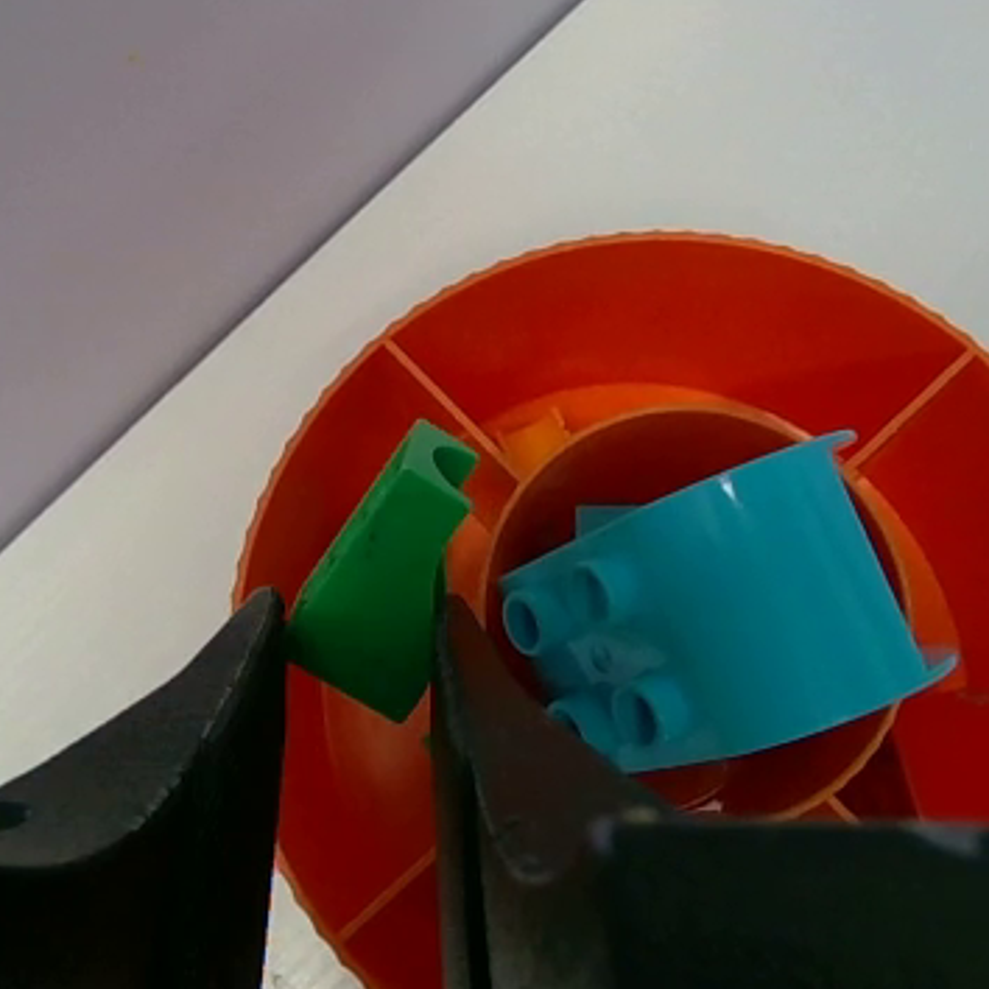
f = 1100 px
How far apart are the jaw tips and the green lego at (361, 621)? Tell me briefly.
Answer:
The separation between the fingertips and the green lego at (361, 621) measures 12mm.
